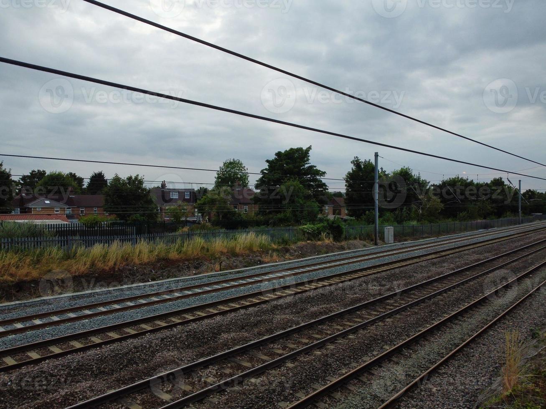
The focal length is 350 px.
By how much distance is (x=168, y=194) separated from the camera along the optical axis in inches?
2719

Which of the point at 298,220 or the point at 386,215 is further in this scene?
the point at 386,215

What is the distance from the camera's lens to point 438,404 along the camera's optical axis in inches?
210

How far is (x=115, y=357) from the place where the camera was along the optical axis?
6680mm

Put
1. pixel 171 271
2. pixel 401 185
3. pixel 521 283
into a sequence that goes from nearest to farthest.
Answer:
pixel 521 283 < pixel 171 271 < pixel 401 185

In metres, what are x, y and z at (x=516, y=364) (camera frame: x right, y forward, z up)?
(4.17, 6.05, -2.74)

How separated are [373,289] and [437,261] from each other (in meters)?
8.07

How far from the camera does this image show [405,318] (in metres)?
9.27

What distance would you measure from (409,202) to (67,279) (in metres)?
49.7

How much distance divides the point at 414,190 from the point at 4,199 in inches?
2103

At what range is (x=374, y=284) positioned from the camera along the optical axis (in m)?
13.2

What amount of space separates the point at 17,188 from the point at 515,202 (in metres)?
89.4

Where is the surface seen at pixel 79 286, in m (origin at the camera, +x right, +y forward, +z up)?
(-7.41, 13.52, -3.14)

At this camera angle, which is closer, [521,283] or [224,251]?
[521,283]

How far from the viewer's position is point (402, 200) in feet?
177

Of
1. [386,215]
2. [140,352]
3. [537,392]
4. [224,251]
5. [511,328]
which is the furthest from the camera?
[386,215]

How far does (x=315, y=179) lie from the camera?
52.0 m

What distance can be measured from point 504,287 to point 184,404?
12495 mm

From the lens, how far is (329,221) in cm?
2884

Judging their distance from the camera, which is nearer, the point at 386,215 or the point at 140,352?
the point at 140,352

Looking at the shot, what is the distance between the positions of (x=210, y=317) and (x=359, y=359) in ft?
13.1

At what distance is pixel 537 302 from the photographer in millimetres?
11164

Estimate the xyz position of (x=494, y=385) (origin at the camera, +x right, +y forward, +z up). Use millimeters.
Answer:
(3661, 5848, -2988)
